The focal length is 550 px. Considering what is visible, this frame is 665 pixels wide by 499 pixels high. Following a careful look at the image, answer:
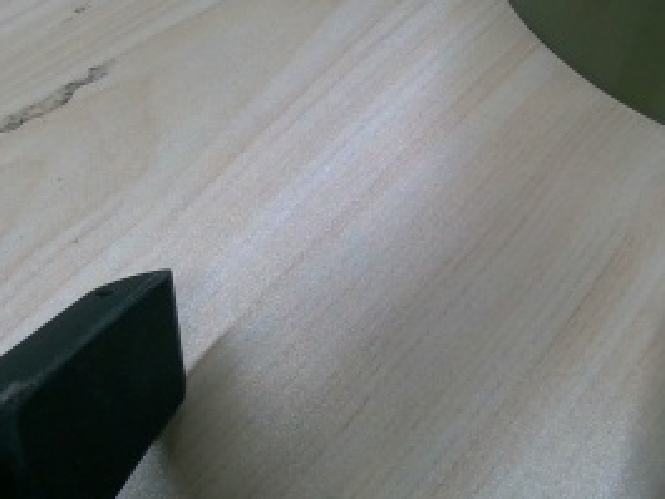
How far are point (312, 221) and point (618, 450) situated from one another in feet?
0.232

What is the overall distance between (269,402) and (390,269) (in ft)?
0.109

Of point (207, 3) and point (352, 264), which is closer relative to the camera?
point (352, 264)

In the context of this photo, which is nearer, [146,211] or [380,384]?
[380,384]

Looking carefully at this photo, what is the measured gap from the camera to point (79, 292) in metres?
0.111

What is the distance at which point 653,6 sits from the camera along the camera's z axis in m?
0.098

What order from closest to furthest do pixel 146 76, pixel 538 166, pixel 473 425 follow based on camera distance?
pixel 473 425
pixel 538 166
pixel 146 76

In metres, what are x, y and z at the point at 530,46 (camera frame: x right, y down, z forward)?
(0.049, -0.050, 0.129)

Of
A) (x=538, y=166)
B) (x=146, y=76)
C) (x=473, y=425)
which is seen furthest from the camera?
(x=146, y=76)

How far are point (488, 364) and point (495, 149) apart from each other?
48 mm

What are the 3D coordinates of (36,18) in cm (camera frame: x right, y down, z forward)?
(-7.5, -5.9, 14.9)

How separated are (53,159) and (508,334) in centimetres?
10.3

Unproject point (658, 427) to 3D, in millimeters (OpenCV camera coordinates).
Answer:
(56, 31, 87)

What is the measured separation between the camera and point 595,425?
0.291ft

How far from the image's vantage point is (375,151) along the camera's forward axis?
0.391 ft

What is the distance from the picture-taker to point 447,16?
0.446 feet

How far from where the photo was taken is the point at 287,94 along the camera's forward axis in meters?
0.129

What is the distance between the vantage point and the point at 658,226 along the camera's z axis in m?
0.104

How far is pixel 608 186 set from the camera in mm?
109

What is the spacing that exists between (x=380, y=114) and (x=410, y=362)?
0.058 m

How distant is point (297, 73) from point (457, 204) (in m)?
0.051

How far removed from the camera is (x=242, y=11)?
14.3cm
